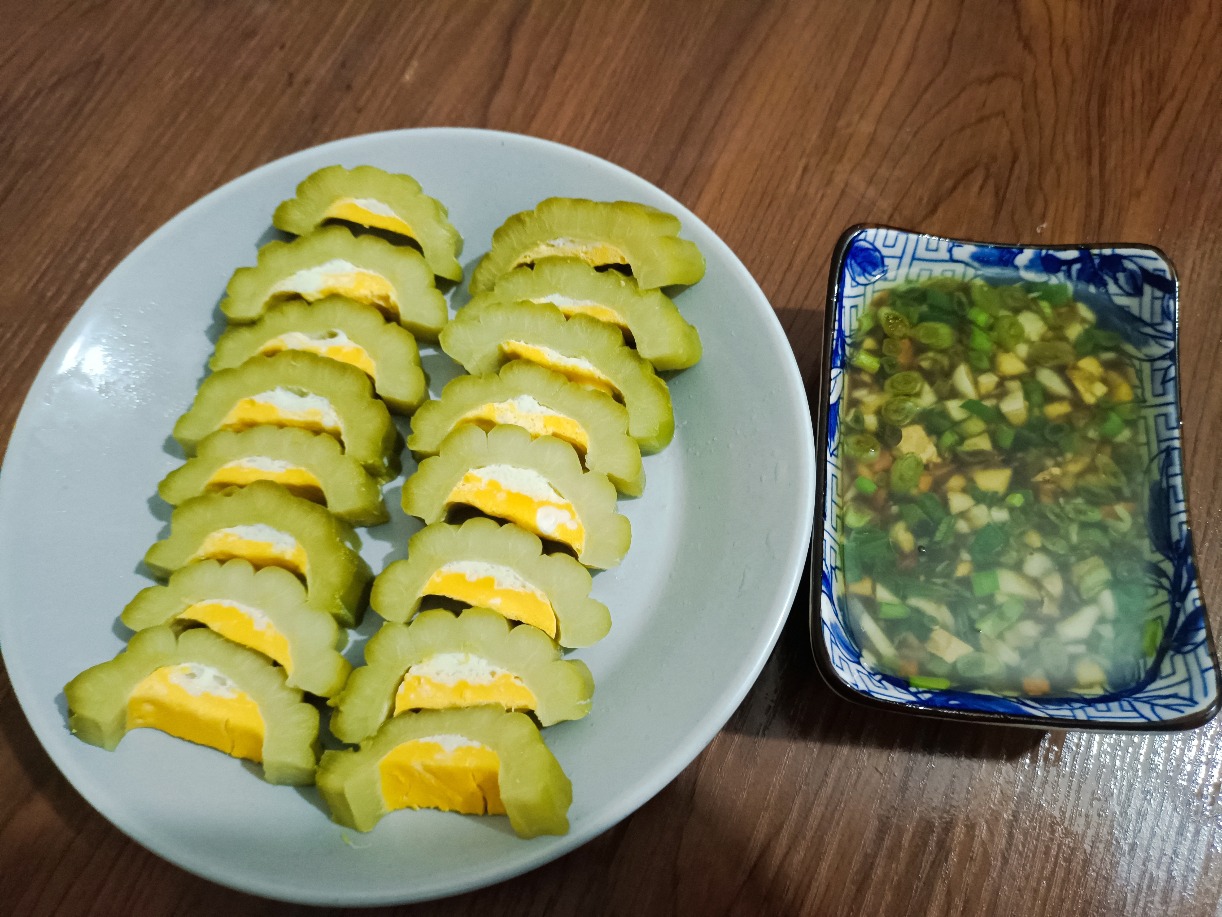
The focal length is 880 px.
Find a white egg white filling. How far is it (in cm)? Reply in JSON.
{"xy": [457, 670], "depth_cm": 23.1}
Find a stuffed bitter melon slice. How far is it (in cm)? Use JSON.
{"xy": [461, 671], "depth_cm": 23.1}
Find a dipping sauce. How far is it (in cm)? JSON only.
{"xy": [996, 494], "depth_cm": 26.4}
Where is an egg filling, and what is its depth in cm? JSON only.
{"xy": [461, 685], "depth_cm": 22.9}
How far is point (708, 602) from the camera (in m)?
0.24
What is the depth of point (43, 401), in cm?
26.1
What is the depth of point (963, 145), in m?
0.33
